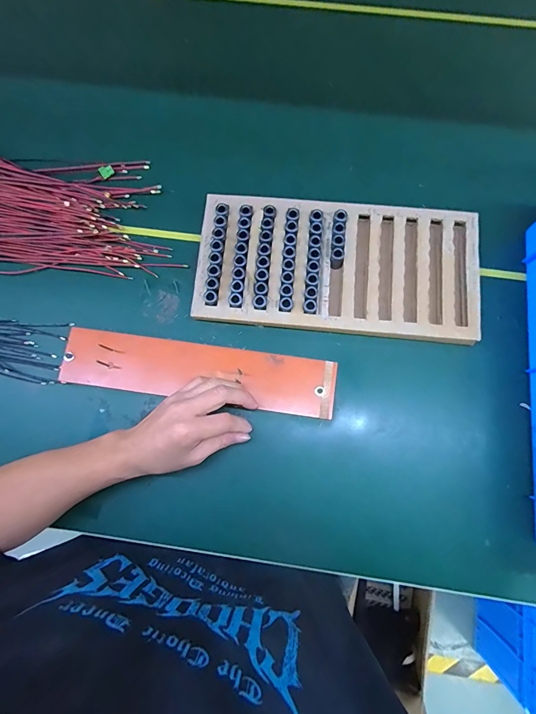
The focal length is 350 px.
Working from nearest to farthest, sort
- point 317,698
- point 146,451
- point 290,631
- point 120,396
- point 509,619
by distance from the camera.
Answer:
point 317,698 < point 290,631 < point 146,451 < point 120,396 < point 509,619

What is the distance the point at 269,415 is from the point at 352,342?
14.0cm

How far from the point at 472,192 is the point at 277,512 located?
506mm

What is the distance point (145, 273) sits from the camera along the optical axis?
1.558 ft

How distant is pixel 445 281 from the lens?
1.459 ft

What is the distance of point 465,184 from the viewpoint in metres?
0.497

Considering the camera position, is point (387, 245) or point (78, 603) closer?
point (78, 603)

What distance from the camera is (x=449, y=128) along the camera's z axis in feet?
1.741

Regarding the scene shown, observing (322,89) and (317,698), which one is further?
(322,89)

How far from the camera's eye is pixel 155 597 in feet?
1.001

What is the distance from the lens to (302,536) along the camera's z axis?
422 millimetres

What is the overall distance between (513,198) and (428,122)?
17.5cm

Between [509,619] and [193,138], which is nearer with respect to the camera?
[193,138]

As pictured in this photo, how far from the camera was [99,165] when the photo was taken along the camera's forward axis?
49.1 centimetres

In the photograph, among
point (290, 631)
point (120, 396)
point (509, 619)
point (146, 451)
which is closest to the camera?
point (290, 631)

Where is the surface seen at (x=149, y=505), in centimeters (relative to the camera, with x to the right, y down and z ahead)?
(-14.0, 17.4, 41.5)

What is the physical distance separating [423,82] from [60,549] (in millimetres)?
790

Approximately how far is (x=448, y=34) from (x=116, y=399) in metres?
0.710

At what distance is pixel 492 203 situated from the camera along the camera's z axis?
0.487 metres

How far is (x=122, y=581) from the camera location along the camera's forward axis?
309mm

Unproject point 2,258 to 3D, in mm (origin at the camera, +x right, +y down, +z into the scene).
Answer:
(-351, -130, 466)

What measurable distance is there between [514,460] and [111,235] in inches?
22.96

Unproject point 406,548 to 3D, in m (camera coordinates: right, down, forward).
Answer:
(0.165, 0.227, 0.419)
